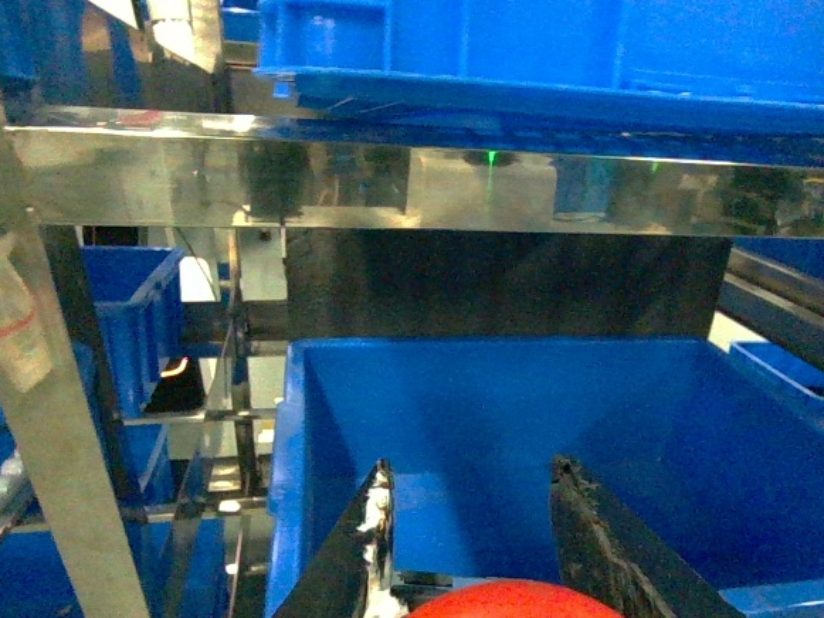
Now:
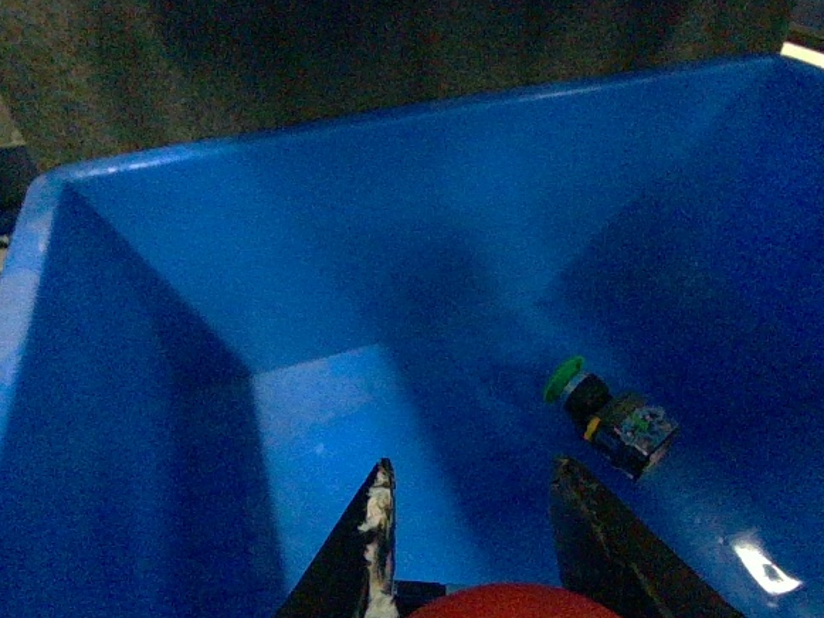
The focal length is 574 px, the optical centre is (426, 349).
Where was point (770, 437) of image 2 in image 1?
hidden
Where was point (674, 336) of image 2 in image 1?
[632, 503]
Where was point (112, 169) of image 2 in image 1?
[324, 344]
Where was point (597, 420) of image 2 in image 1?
hidden
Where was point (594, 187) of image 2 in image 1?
[586, 398]
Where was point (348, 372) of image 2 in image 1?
[416, 486]
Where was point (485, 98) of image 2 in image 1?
[525, 339]
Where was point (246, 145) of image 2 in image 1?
[395, 344]
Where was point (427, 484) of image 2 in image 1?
[458, 558]
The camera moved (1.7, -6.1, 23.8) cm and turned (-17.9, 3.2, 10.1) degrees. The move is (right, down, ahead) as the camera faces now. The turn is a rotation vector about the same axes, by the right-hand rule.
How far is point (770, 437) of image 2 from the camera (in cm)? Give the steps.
In image 1: hidden, so can't triangulate
Estimated depth ≈ 35.9 cm
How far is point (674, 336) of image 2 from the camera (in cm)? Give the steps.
In image 1: (632, 503)
Lens distortion: small
Without the rotation = (632, 503) rotated by (17.9, -3.2, -10.1) degrees = (599, 286)
Parallax in x = 599 - 674 = -75 px
Pixels from centre = 599 - 426 = 173 px
Depth = (focal length * move right - pixels from centre * move ahead) / parallax = (574 * 1.7 - 173 * 23.8) / (-75) = (975.8 - 4117.4) / (-75) = -3141.6 / (-75) = 41.9 cm
